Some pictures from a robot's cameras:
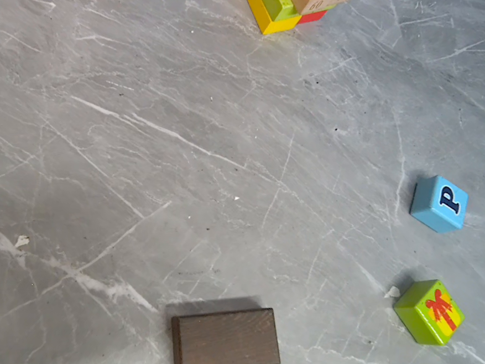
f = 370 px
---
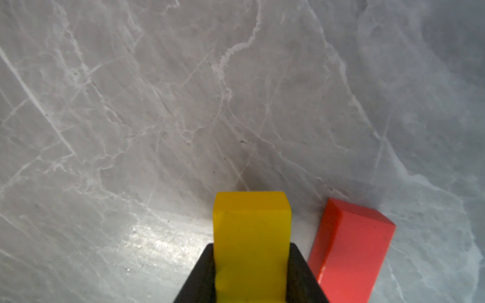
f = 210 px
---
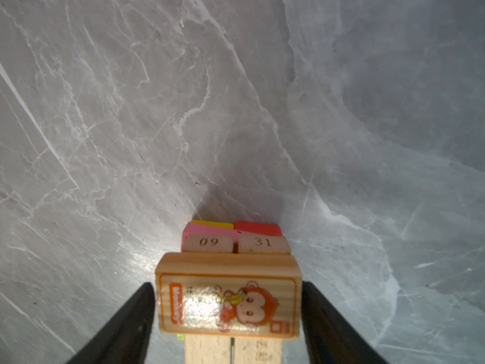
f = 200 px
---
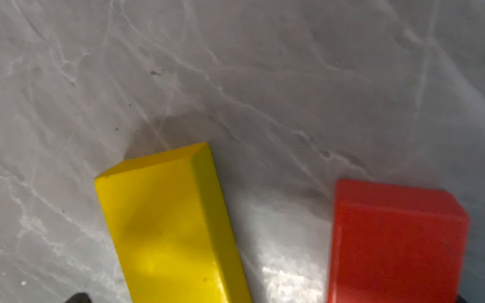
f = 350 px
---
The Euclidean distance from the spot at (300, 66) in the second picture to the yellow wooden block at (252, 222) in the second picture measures seventy-two millimetres.
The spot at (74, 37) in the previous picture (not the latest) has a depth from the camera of one hundred eighteen millimetres.
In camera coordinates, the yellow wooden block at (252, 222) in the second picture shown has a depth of eighty-one millimetres.
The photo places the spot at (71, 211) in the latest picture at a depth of one hundred twenty-three millimetres.
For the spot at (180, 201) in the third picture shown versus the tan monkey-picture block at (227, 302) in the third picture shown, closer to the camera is the tan monkey-picture block at (227, 302) in the third picture shown.
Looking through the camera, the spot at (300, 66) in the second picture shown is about one hundred millimetres away.
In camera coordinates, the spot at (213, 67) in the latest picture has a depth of ninety-six millimetres.
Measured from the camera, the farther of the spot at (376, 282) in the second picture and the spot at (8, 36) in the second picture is the spot at (376, 282) in the second picture.
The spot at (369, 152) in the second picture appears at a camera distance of one hundred eight millimetres.
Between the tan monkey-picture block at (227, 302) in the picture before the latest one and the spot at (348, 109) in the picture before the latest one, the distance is one hundred twenty millimetres.
